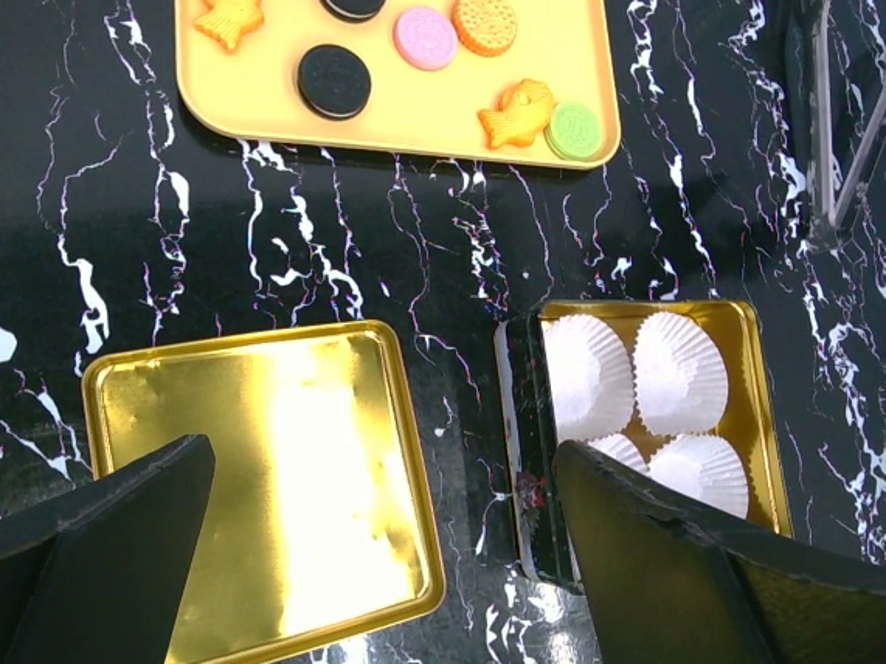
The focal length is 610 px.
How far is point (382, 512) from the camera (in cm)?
35.8
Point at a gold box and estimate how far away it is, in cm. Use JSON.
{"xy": [762, 421], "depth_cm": 39.9}
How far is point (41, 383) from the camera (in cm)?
31.3
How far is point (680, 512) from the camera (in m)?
0.095
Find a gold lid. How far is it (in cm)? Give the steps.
Location: (267, 483)
Edges: (230, 336), (301, 654)
Size in the image = √((301 − 230)² + (654 − 336)²) = 326 px
True size ≈ 18.1 cm
Depth = focal length × true size / size in the image = 610 × 18.1 / 326 = 33.9 cm
